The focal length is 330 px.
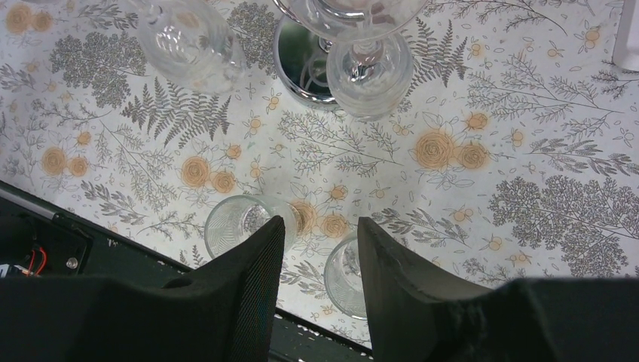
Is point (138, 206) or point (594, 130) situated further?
point (138, 206)

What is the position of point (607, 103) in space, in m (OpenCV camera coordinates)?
(0.299, -0.085, 0.338)

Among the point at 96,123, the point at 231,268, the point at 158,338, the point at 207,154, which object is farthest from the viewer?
the point at 96,123

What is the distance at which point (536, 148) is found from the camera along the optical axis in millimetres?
347

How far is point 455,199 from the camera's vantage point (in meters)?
0.36

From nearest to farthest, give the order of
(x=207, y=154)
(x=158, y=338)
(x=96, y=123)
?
(x=158, y=338) → (x=207, y=154) → (x=96, y=123)

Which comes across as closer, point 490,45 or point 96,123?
point 490,45

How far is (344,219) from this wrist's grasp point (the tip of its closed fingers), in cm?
23.1

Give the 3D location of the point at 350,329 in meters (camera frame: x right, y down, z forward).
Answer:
(0.031, 0.165, 0.370)

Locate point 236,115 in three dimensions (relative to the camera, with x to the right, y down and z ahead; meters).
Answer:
(-0.107, -0.087, 0.406)

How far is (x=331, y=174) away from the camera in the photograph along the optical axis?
38.2 cm

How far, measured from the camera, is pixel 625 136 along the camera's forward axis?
0.33 meters

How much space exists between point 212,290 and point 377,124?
33.4cm

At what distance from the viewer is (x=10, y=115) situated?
0.46 m

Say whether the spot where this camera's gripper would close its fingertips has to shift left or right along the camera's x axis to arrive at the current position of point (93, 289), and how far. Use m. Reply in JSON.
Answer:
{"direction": "left", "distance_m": 0.023}

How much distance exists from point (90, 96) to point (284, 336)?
41.1 centimetres

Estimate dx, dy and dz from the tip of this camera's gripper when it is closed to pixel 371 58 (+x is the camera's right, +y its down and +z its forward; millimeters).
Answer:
(37, -112, 92)

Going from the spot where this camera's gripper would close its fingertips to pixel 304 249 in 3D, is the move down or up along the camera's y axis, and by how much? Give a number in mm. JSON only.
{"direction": "down", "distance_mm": 57}

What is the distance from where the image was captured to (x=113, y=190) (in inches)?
16.91

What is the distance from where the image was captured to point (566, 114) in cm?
34.4

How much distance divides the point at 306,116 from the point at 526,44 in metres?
0.26

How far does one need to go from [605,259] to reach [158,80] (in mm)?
559

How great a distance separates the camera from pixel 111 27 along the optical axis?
443 mm

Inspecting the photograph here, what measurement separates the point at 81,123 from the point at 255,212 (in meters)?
0.28

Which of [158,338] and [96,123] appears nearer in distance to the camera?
[158,338]

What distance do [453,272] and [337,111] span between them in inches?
8.78

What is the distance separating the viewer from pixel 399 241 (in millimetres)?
366
